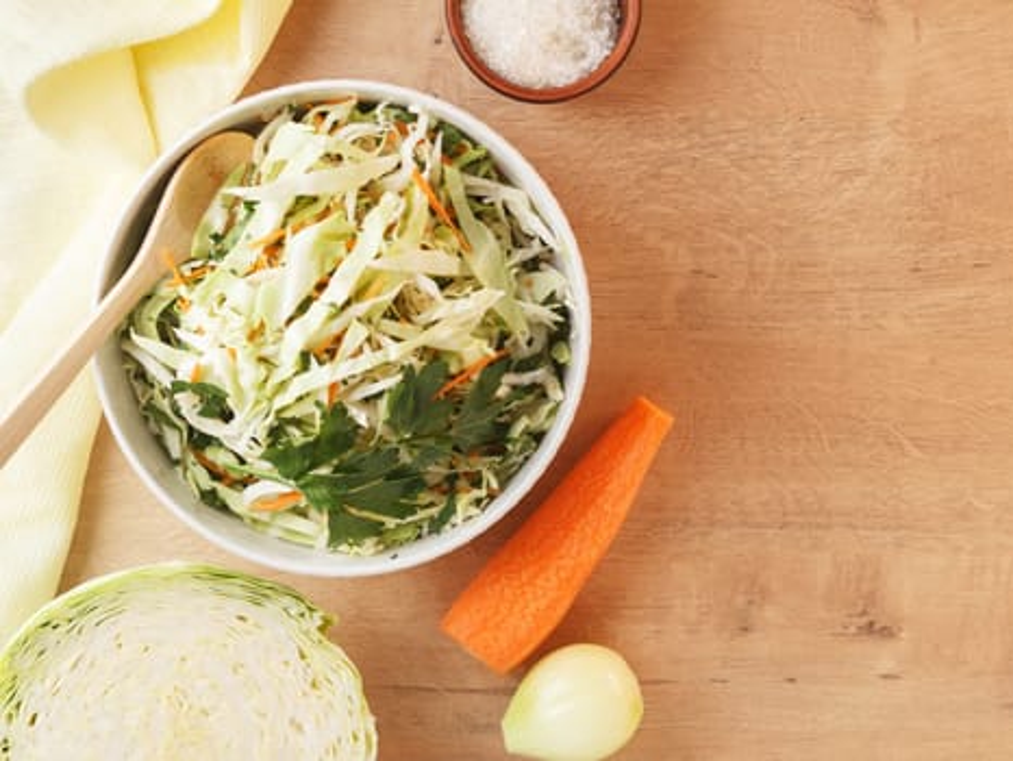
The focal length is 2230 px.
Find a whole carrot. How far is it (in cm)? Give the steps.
Pixel: (557, 544)
Opposite edges: (474, 655), (659, 409)
Size in the image = √((659 - 474)² + (655 - 409)²) = 308 px
True size ≈ 12.8 cm
Depth = focal length · true size / size in the image = 2230 · 12.8 / 308 = 92.7 cm
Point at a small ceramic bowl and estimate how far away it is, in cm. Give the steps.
Pixel: (157, 455)
Opposite edges: (201, 533), (474, 120)
Size in the image = √((474 - 201)² + (533 - 120)²) = 495 px
True size ≈ 19.3 cm
Depth = focal length · true size / size in the image = 2230 · 19.3 / 495 = 86.9 cm
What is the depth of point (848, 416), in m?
0.960
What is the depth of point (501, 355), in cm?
86.0
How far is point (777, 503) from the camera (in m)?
0.960
